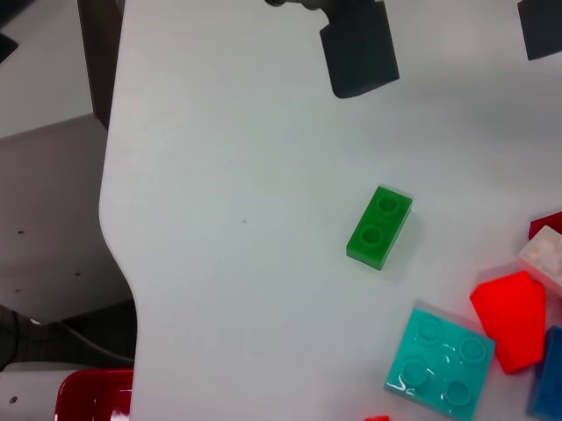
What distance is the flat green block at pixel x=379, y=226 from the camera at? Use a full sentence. The distance from the camera to the flat green block at pixel x=379, y=226 is 0.216 metres.
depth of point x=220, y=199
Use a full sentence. From the viewpoint of this photo, point x=220, y=199 is 0.241 metres away.
